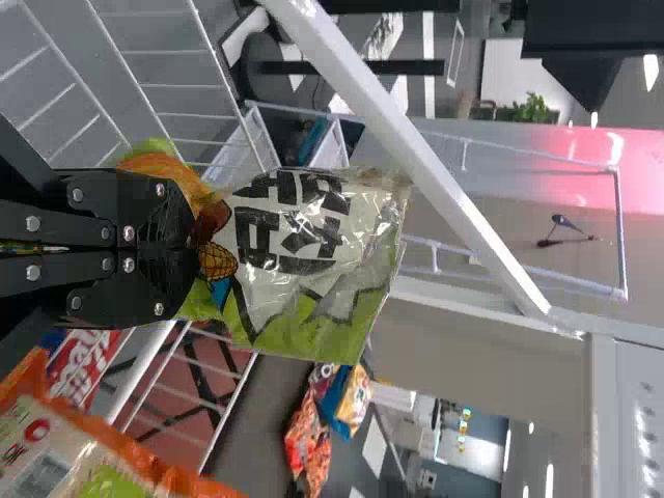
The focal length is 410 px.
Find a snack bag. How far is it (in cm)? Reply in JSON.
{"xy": [351, 409], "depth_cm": 126.5}
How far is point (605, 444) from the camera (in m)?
0.247
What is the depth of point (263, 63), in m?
1.949
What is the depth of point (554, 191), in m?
1.707
